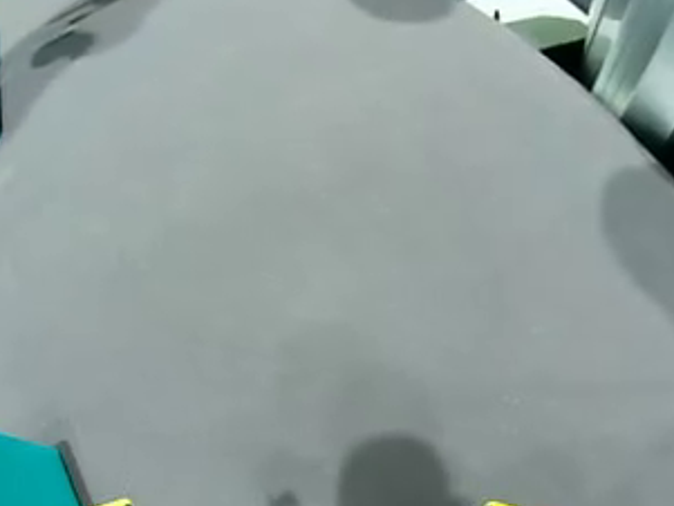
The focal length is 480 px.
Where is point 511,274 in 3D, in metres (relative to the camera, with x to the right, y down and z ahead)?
(0.135, 0.013, 0.352)

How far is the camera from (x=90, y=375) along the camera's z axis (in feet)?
1.04

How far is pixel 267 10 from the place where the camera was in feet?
1.80

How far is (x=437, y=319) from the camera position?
0.34 meters

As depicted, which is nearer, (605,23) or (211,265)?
(211,265)

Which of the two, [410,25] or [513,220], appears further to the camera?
[410,25]

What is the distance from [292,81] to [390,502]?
0.40m

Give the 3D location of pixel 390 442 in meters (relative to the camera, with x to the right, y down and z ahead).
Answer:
(0.036, 0.123, 0.292)

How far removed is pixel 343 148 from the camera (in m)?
0.42

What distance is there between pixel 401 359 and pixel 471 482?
98 mm

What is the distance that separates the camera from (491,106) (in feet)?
1.47

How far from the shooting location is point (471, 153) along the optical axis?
0.41m

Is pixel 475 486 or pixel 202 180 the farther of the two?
pixel 202 180

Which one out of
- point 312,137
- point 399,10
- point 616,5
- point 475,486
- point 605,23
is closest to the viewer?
point 475,486

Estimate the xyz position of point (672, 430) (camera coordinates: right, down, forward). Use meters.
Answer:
(0.266, 0.125, 0.284)

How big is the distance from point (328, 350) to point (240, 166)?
18.6cm

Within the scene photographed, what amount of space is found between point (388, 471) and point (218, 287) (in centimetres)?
18.3

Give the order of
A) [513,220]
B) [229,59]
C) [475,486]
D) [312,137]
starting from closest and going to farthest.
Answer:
[475,486] → [513,220] → [312,137] → [229,59]

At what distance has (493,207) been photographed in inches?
15.12

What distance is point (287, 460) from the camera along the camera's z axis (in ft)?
0.94

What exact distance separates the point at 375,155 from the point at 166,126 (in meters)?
0.21

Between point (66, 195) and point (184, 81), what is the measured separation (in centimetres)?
17.6

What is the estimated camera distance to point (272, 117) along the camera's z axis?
442 mm
